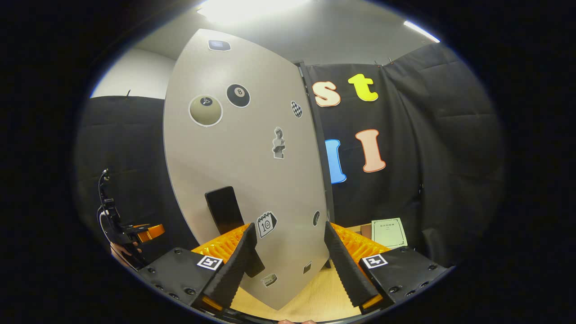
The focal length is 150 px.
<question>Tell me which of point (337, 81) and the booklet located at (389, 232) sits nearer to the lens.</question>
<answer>The booklet located at (389, 232).</answer>
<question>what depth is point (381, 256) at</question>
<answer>6 cm.</answer>
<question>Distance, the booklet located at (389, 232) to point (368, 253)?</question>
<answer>66 cm.</answer>
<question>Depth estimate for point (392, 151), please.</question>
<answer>77 cm.</answer>
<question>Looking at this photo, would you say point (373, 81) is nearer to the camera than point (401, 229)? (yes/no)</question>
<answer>No.</answer>
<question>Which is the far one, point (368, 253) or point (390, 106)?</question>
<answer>Point (390, 106).</answer>
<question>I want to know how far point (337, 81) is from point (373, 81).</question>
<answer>29 cm.</answer>
